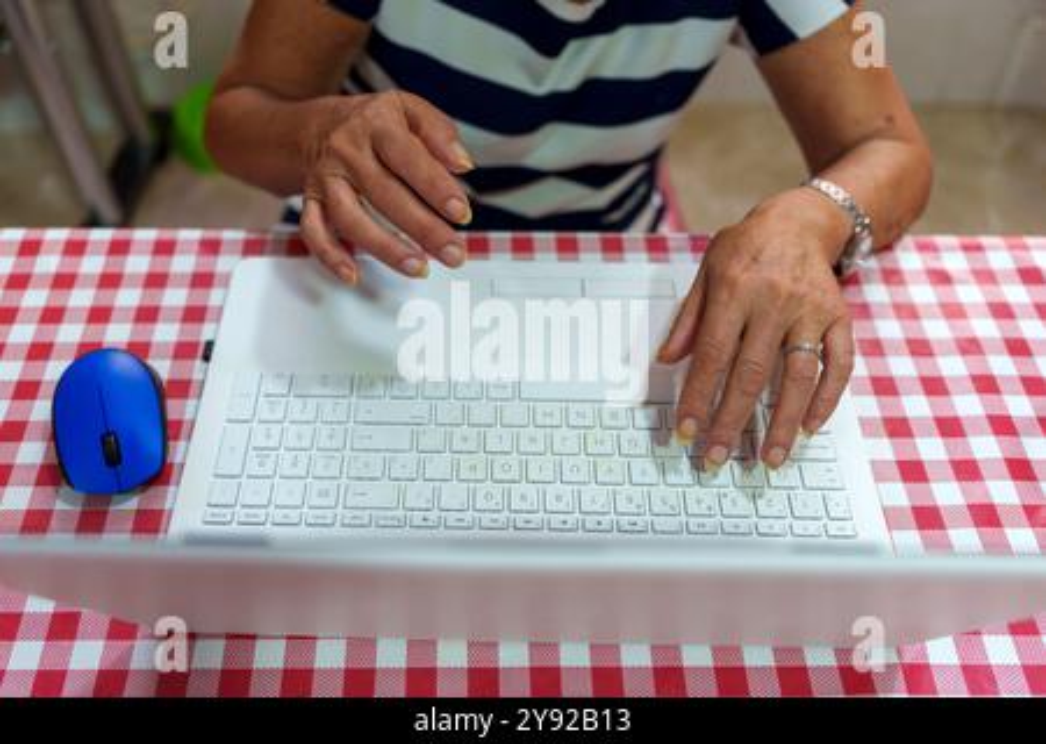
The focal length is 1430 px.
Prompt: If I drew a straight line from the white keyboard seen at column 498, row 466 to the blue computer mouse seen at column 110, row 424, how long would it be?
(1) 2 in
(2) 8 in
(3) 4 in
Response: (2)

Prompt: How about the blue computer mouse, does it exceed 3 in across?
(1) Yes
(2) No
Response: (2)

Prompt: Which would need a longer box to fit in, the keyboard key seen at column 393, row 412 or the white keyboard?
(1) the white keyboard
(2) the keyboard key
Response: (1)

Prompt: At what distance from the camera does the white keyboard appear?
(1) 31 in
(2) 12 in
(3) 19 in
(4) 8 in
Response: (1)

